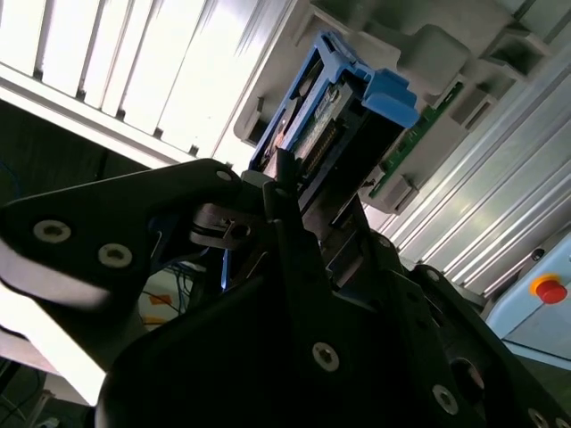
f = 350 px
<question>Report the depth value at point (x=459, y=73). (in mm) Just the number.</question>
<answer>324</answer>
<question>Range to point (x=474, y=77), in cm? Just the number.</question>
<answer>32.6</answer>
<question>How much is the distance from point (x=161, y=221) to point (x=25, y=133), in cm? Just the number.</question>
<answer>144.7</answer>
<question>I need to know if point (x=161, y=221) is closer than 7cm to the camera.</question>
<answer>no</answer>
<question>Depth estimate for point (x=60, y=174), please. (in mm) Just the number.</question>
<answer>1302</answer>
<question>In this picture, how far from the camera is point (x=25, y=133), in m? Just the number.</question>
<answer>1.216</answer>
